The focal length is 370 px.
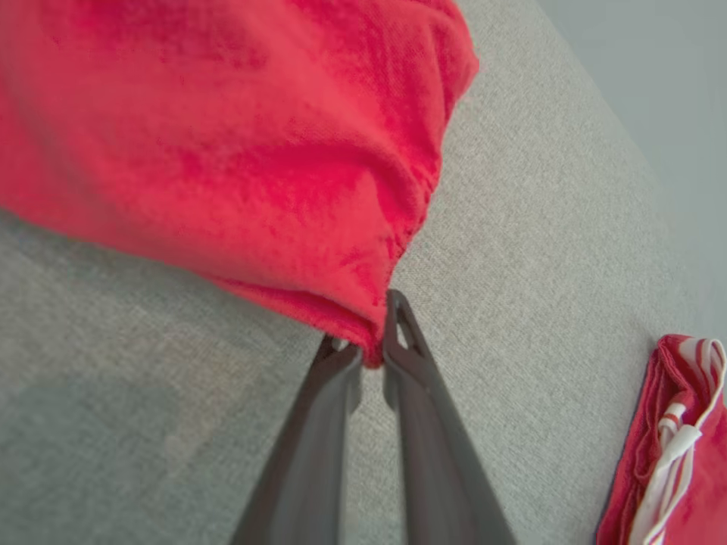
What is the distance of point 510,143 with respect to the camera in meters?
0.20

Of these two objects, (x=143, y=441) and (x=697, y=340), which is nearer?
(x=143, y=441)

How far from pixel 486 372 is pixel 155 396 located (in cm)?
12.8

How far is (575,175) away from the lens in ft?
0.77

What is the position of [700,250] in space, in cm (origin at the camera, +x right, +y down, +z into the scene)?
(31.2, -2.1, 34.1)

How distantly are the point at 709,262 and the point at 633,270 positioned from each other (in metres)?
0.18

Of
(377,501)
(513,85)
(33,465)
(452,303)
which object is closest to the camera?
(33,465)

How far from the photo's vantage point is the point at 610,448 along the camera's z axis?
0.20 m

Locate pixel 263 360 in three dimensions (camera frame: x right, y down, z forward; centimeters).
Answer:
(-3.3, 2.9, 12.1)

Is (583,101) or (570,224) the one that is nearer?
(570,224)

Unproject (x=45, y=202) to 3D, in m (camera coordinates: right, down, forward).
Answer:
(-0.084, -0.019, 0.095)

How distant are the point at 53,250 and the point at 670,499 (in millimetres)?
278

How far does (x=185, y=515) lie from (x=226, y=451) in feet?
0.07

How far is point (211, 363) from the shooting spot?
0.376 feet

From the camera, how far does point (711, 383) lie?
209 mm

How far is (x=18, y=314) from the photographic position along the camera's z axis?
0.10 meters

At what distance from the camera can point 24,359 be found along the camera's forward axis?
0.312 ft

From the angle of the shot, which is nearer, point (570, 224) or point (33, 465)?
point (33, 465)

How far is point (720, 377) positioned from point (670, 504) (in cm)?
7.9

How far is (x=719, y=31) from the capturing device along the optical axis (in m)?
0.44

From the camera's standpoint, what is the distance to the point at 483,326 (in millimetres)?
168

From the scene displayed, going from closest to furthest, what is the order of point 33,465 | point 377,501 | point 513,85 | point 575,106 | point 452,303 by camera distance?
point 33,465 → point 377,501 → point 452,303 → point 513,85 → point 575,106

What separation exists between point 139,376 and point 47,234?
0.05 meters
